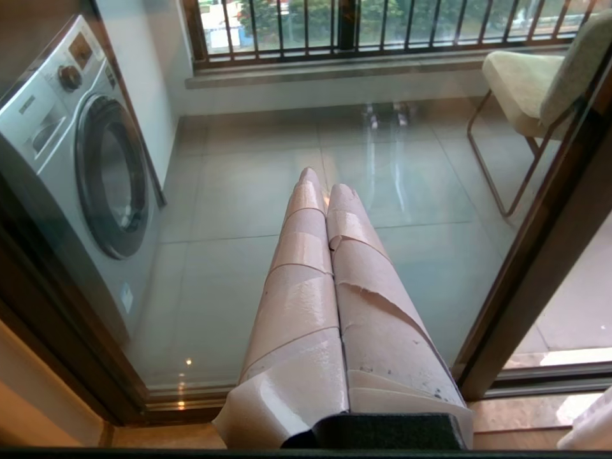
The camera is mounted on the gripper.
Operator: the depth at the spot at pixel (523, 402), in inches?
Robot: 43.1in.
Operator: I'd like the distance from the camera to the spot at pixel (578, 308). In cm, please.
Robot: I'd estimate 134.1cm.
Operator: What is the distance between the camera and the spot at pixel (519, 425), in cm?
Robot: Roughly 106.5cm.
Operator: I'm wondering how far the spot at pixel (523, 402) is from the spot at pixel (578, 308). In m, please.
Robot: Around 0.435m.
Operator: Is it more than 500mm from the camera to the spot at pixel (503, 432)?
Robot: yes
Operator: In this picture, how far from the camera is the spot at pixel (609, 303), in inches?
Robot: 53.3in from the camera.
